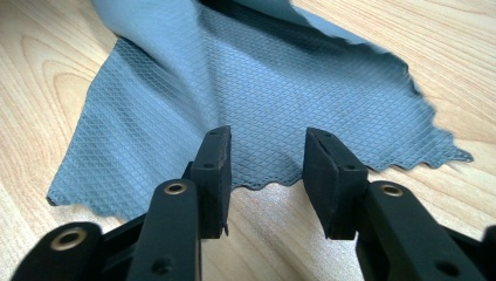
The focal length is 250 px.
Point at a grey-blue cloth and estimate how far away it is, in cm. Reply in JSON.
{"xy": [273, 74], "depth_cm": 13.9}
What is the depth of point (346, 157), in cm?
7.3
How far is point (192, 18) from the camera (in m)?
0.14
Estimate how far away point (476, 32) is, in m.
0.16
